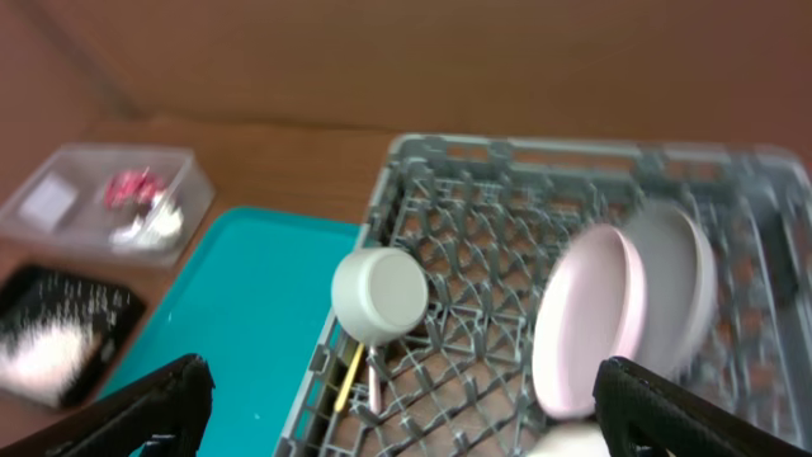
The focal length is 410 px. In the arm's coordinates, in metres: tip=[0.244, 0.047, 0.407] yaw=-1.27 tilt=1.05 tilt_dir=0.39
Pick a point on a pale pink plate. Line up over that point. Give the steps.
Pale pink plate: at (590, 321)
Going straight down, the gripper lands: below the image
Error right in the image ~ 0.144 m
Error up in the image ~ 0.140 m
Image right, in the arm's axes = (cos(yaw), sin(yaw)) = (cos(-1.27), sin(-1.27)) = (0.296, -0.955)
Image up, in the arm's axes = (-sin(yaw), cos(yaw)) = (0.955, 0.296)
Move = error right * image right + error up * image up = 0.144 * (0.296, -0.955) + 0.140 * (0.955, 0.296) = (0.176, -0.096) m
Goal = tip + move = (0.244, 0.047) + (0.176, -0.096) = (0.420, -0.049) m
Distance to move = sqrt(0.176**2 + (-0.096)**2) = 0.200 m
Already lined up (within 0.02 m)? 0.200 >= 0.02, so no
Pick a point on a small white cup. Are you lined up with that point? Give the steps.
Small white cup: at (378, 279)
Going straight down, the gripper lands: below the image
Error right in the image ~ -0.075 m
Error up in the image ~ 0.187 m
Image right, in the arm's axes = (cos(yaw), sin(yaw)) = (cos(-1.27), sin(-1.27)) = (0.296, -0.955)
Image up, in the arm's axes = (-sin(yaw), cos(yaw)) = (0.955, 0.296)
Move = error right * image right + error up * image up = -0.075 * (0.296, -0.955) + 0.187 * (0.955, 0.296) = (0.156, 0.127) m
Goal = tip + move = (0.244, 0.047) + (0.156, 0.127) = (0.400, 0.174) m
Distance to move = sqrt(0.156**2 + 0.127**2) = 0.201 m
Lined up (within 0.02 m)? 0.201 >= 0.02, so no
